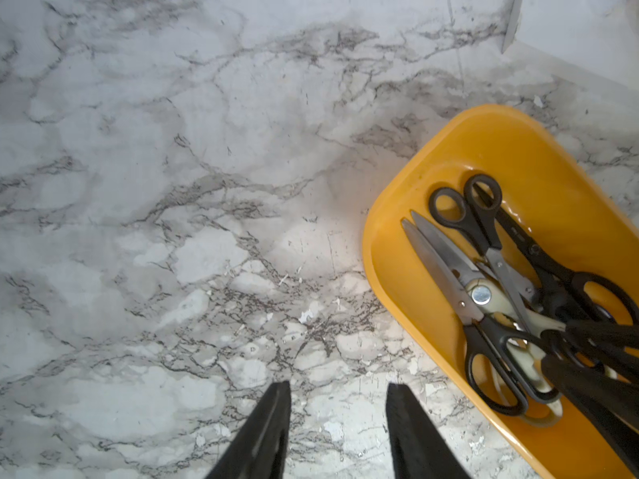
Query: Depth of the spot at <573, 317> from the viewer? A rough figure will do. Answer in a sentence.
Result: The spot at <573, 317> sits about 0.20 metres away.
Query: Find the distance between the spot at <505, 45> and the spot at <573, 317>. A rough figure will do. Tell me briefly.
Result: 0.24 metres or so.
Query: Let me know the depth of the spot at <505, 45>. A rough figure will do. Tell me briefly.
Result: About 0.25 metres.
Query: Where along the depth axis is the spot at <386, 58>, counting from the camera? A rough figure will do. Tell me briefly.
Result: About 0.25 metres.
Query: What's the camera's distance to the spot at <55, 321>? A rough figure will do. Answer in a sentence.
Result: The camera is 0.22 metres from the spot at <55, 321>.
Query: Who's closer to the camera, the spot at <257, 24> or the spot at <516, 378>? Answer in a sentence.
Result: The spot at <516, 378> is closer.
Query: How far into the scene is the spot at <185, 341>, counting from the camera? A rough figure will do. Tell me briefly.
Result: 0.22 metres from the camera.
